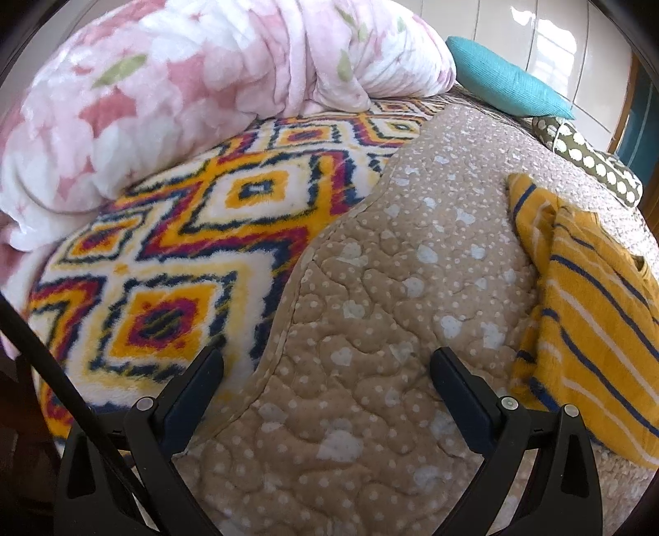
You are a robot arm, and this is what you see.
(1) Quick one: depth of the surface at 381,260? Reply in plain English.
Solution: The range from the camera to the surface at 381,260 is 145 mm.
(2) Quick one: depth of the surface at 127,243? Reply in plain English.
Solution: The range from the camera to the surface at 127,243 is 154 mm.
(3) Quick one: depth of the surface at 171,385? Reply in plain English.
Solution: The range from the camera to the surface at 171,385 is 73 mm.
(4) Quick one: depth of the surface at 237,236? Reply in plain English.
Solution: The range from the camera to the surface at 237,236 is 163 mm.
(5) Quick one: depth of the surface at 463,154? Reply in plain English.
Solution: The range from the camera to the surface at 463,154 is 252 mm.
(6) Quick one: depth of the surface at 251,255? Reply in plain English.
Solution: The range from the camera to the surface at 251,255 is 154 mm.
